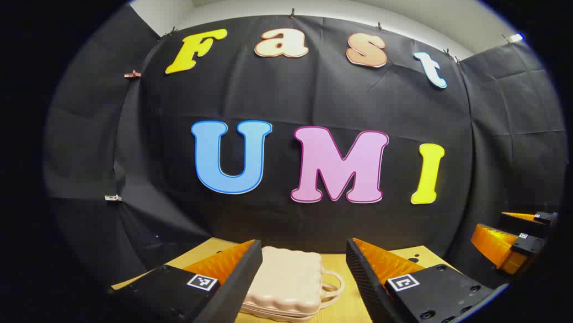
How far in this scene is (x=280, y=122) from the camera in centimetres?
65.2

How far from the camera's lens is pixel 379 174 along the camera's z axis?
2.027 feet

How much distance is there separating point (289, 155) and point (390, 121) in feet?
1.46

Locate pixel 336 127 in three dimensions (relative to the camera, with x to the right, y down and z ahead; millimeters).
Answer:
(189, -145, 637)

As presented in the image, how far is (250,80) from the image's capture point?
26.03 inches

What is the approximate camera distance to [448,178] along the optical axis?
1.908 feet

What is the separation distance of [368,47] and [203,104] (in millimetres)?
854

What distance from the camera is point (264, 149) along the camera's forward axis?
656 millimetres

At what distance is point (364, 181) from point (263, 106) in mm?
509

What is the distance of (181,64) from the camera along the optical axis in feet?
2.23

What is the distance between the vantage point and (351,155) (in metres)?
0.63

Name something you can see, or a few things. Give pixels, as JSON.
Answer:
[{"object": "small cream suitcase", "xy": [286, 286]}]

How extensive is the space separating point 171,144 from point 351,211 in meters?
0.83

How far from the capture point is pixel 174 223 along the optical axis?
2.245ft

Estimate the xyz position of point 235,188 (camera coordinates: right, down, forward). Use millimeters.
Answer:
(-197, 115, 655)
